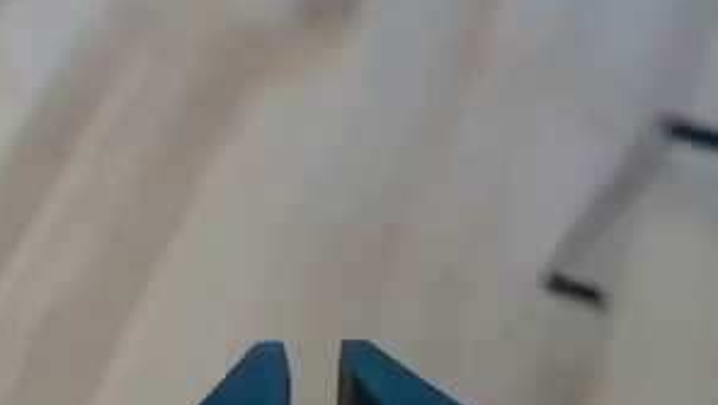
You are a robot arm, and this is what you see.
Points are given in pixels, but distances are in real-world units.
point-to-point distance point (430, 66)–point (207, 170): 17.6 cm.
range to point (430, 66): 57.8 cm.
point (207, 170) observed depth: 52.9 cm.
